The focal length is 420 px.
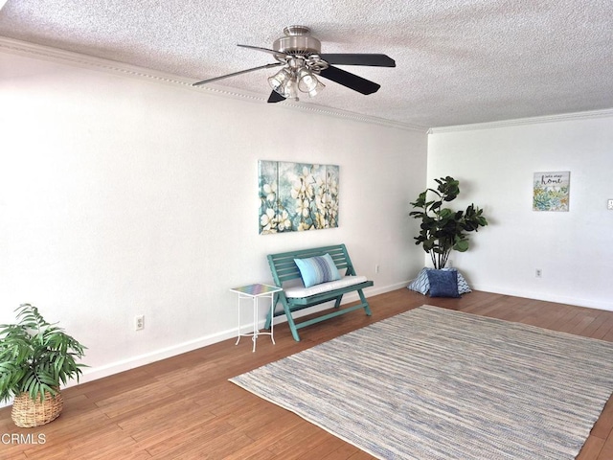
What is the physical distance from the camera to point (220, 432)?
2.51m

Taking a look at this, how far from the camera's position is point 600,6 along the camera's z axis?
2203mm

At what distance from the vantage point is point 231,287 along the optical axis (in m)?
4.07

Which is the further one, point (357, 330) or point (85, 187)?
point (357, 330)

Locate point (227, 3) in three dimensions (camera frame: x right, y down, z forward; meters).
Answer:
(-0.41, -1.18, 2.19)

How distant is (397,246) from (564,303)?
2242 mm

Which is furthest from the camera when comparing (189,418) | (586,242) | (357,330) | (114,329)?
(586,242)

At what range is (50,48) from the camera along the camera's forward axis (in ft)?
9.34

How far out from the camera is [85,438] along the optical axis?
2.44 meters

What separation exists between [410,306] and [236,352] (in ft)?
8.22

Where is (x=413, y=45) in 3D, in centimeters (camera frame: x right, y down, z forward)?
(71, -123, 280)

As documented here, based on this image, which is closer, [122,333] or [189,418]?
[189,418]

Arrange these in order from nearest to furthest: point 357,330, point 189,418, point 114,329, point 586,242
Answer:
1. point 189,418
2. point 114,329
3. point 357,330
4. point 586,242

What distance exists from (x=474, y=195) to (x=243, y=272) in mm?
3809

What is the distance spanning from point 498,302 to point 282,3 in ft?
15.6

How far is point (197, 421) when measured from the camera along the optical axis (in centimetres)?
263

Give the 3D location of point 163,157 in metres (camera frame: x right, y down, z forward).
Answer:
(-1.20, -0.61, 3.52)

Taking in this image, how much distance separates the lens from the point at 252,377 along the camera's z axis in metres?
3.24

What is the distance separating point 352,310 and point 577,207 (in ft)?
10.3

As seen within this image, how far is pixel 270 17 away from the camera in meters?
2.37

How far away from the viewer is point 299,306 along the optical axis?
4180 millimetres

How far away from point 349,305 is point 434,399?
7.89 feet

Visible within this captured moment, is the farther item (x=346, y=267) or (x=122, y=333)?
(x=346, y=267)
